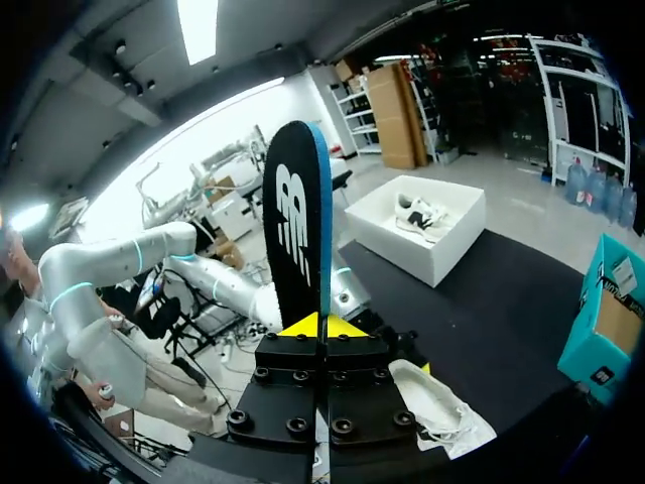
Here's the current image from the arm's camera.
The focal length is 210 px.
Prompt: How much distance separates the camera from the shoebox located at [433, 253]? (in meters) Digits only.
Response: 0.43

Prompt: Along the viewing direction, how far away is the point at [214, 107]? (in meters) Digits only.
Response: 3.38

Prompt: is the camera less than 1 metre away from the point at [474, 83]
Response: No.

